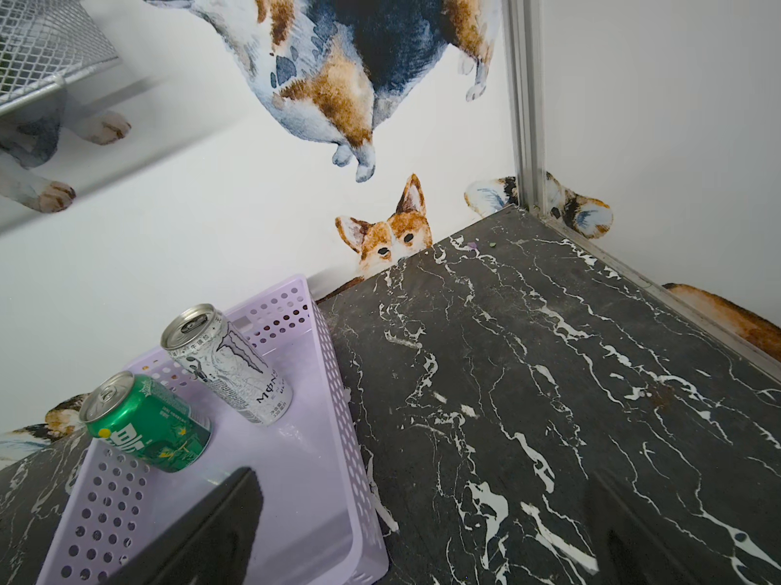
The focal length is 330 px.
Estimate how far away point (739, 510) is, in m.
0.23
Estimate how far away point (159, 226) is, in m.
0.42
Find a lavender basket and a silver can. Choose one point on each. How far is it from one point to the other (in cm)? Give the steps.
Lavender basket: at (317, 539), depth ≈ 29.5 cm
Silver can: at (203, 342), depth ≈ 30.6 cm
Gap across the image ≈ 19.7 cm
Depth gap = 30.6 - 29.5 = 1.1 cm
Straight-line distance = √(gap across the image² + depth gap²) = √(19.7² + 1.1²) = 19.7 cm
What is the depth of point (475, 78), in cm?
46.2
